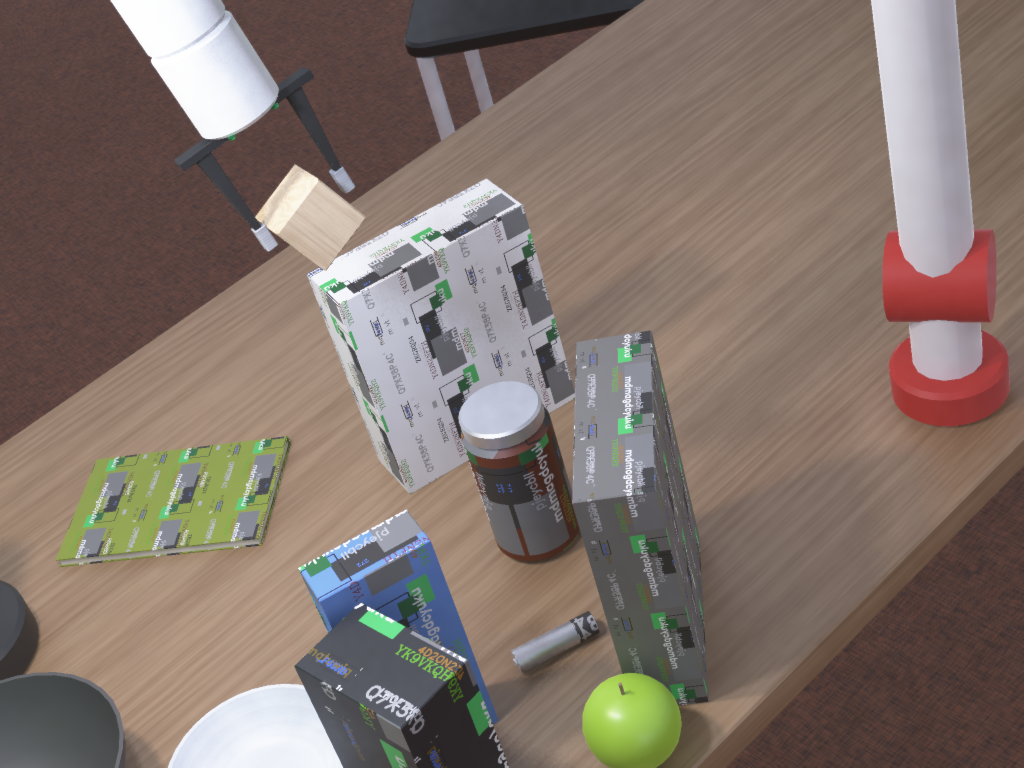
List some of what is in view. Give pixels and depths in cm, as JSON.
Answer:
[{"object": "book", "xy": [176, 502], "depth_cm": 144.1}, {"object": "jar", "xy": [518, 470], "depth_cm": 122.7}]

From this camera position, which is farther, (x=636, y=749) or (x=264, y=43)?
(x=264, y=43)

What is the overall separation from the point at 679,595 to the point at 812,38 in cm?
92.4

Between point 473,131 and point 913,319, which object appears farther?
point 473,131

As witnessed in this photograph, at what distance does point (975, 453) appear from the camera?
127.2 cm

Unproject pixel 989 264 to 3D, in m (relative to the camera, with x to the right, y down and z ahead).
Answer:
(0.356, -0.089, 1.228)

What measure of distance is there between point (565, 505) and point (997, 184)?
0.558 metres

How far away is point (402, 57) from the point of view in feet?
12.213

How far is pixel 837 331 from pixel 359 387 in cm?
41.5

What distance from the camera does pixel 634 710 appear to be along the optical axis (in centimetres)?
108.3

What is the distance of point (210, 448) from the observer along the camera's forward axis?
4.884 feet

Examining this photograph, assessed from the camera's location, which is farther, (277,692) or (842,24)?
(842,24)

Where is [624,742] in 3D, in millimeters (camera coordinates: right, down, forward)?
(74, 235, 1080)

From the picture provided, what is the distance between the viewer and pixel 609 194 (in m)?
1.670

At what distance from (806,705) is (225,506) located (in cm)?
96.0

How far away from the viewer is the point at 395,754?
3.295ft

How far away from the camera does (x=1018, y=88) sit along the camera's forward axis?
164.2cm

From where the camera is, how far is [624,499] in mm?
1027
